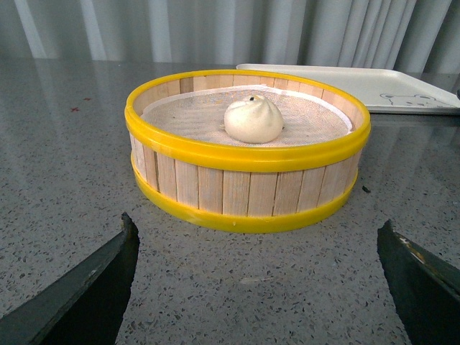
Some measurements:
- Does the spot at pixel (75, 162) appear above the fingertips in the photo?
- Yes.
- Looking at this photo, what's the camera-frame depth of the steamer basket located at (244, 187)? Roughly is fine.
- It's roughly 19 cm from the lens.
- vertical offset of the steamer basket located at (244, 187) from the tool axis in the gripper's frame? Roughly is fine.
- It's 3 cm down in the gripper's frame.
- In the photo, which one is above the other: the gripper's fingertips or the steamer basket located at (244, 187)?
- In the photo, the steamer basket located at (244, 187) is above the gripper's fingertips.
